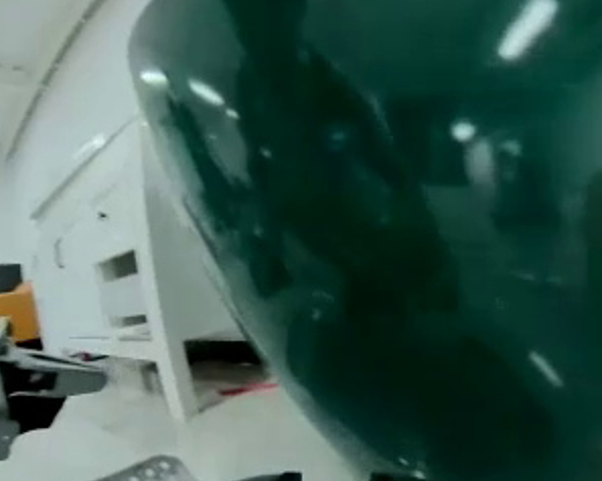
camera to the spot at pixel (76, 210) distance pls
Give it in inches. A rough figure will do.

About 37 inches from the camera.

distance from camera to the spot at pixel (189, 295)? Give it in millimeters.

The camera is 793 millimeters from the spot at pixel (189, 295).

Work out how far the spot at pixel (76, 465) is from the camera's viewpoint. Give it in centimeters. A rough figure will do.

Estimated at 44 centimeters.

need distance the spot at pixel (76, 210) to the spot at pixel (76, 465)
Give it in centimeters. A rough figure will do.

Approximately 79 centimeters.

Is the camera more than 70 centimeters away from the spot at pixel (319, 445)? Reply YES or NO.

NO

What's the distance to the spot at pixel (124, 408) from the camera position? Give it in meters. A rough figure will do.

Around 0.78 meters.

